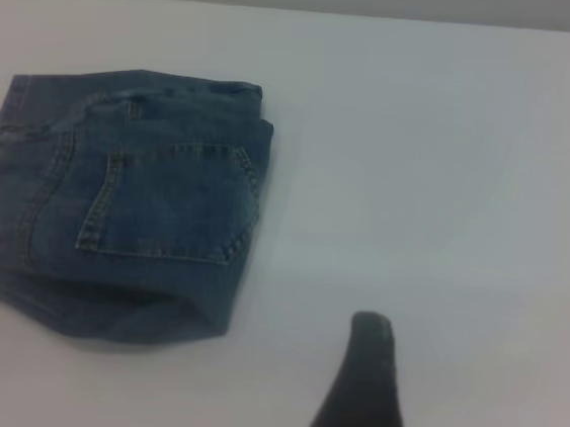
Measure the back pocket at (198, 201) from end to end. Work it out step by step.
Real span ≈ 12.9 cm
Opposite edges: (98, 192), (257, 207)
Span in the image = √((257 - 98)² + (207 - 192)²) = 160 px
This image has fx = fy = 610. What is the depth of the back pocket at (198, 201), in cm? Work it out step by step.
Depth = focal length × real span / span in the image = 610 × 12.9 / 160 = 49.2 cm
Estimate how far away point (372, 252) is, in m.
0.527
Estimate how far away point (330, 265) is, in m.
0.518
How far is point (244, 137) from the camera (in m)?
0.572
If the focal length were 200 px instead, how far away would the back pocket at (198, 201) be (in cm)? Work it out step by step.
Depth = focal length × real span / span in the image = 200 × 12.9 / 160 = 16.1 cm
